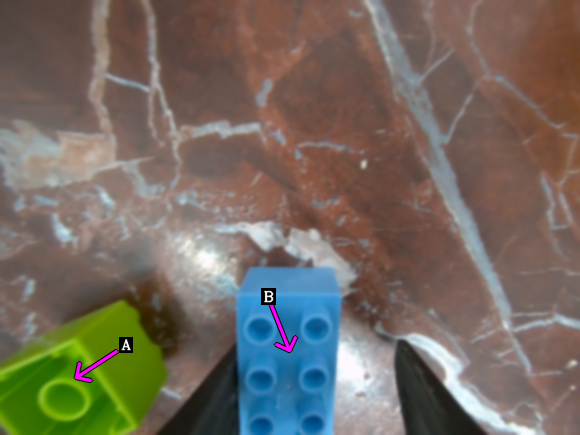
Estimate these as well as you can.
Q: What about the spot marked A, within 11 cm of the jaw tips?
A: Yes.
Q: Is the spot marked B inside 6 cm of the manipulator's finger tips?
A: Yes.
